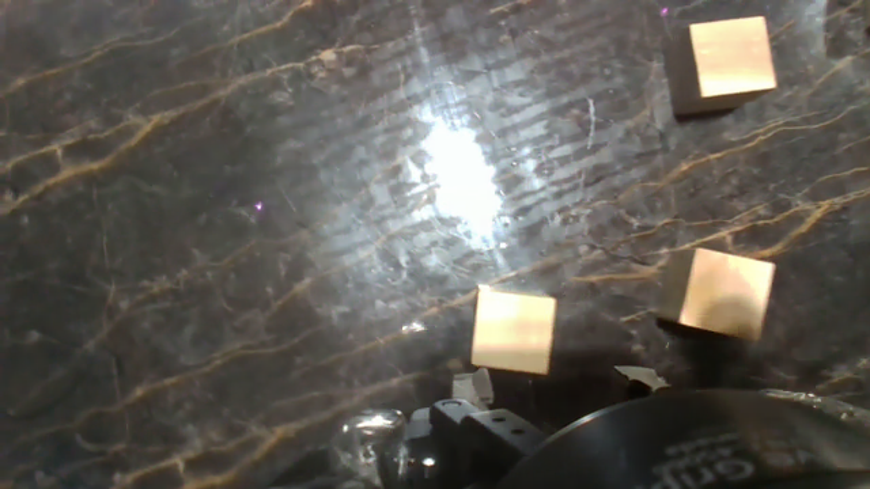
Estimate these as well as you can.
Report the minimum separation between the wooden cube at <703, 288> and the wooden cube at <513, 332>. About 4.7cm
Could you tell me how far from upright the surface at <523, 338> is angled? About 87 degrees
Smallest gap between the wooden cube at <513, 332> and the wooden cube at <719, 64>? About 9.8cm
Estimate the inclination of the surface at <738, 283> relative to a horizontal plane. About 3 degrees
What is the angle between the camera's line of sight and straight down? About 3 degrees
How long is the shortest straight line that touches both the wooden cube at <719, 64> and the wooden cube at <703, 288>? About 5.8cm
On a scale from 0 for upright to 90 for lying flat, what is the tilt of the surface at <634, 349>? About 90 degrees
